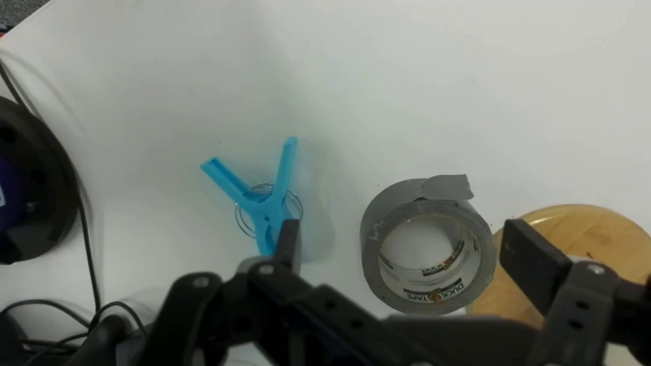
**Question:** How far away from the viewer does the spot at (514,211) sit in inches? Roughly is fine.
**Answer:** Roughly 13 inches.

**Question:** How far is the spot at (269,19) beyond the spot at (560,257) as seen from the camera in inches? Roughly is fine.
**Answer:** Roughly 6 inches.

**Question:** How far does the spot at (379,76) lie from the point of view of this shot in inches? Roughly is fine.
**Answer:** Roughly 11 inches.

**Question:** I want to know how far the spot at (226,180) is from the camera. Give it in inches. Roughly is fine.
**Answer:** Roughly 12 inches.

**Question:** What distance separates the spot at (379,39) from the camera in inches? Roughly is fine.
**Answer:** Roughly 11 inches.

